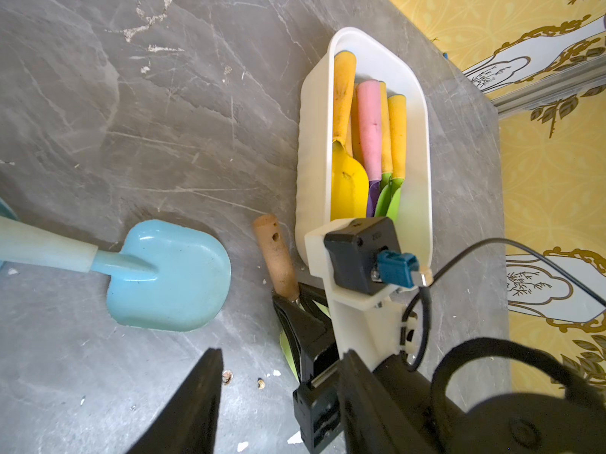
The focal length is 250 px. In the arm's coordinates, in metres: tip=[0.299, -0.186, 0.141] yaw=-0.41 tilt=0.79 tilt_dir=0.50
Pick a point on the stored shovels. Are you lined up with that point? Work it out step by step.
Stored shovels: at (347, 184)
Going straight down, the gripper lands at: (190, 306)
Gap right in the picture ≈ 0.129 m
Gap up in the picture ≈ 0.101 m
Picture right, in the arm's axes = (cos(yaw), sin(yaw)) = (cos(-0.41), sin(-0.41)) = (0.917, -0.399)
Picture up, in the arm's axes = (-sin(yaw), cos(yaw)) = (0.399, 0.917)
Move = gap right × picture right + gap up × picture up = 0.129 × (0.917, -0.399) + 0.101 × (0.399, 0.917) = (0.159, 0.041) m
New position = tip + move = (0.299, -0.186) + (0.159, 0.041) = (0.458, -0.145) m
Length of the move = √(0.159² + 0.041²) = 0.164 m
Lined up (within 0.02 m)? 0.164 ≥ 0.02, so no
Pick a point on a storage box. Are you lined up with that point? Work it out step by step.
Storage box: at (307, 156)
Going straight down, the gripper lands at: (190, 306)
Gap right in the picture ≈ 0.102 m
Gap up in the picture ≈ 0.129 m
Picture right, in the arm's axes = (cos(yaw), sin(yaw)) = (cos(-0.41), sin(-0.41)) = (0.917, -0.399)
Picture up, in the arm's axes = (-sin(yaw), cos(yaw)) = (0.399, 0.917)
Move = gap right × picture right + gap up × picture up = 0.102 × (0.917, -0.399) + 0.129 × (0.399, 0.917) = (0.145, 0.078) m
New position = tip + move = (0.299, -0.186) + (0.145, 0.078) = (0.444, -0.108) m
Length of the move = √(0.145² + 0.078²) = 0.165 m
Lined up (within 0.02 m)? 0.165 ≥ 0.02, so no
